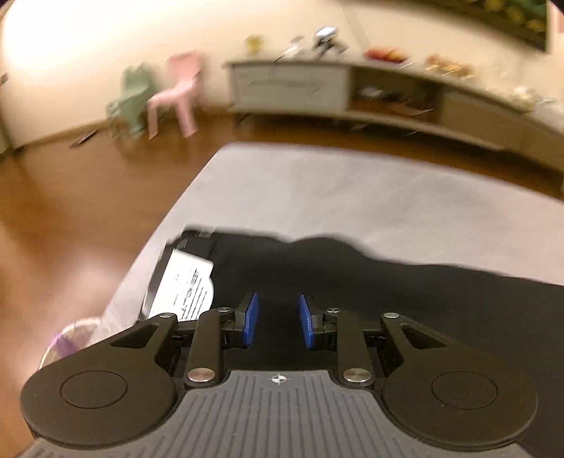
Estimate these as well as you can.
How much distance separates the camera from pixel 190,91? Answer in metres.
1.486 metres

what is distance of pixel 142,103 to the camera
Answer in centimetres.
159.8 centimetres

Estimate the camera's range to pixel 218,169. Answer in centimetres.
34.4 centimetres

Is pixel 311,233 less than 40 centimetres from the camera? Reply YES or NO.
YES

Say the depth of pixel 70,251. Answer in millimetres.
895 millimetres

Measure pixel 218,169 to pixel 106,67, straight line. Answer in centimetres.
229.5 centimetres

